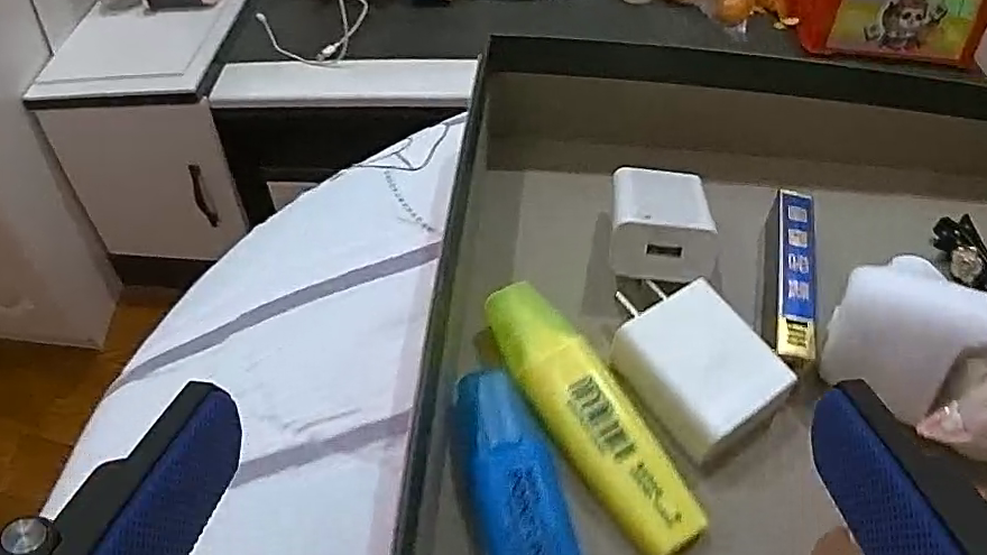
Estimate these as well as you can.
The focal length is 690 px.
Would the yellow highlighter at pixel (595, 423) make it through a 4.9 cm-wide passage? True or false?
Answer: true
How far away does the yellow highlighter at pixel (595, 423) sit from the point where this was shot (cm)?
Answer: 20.2
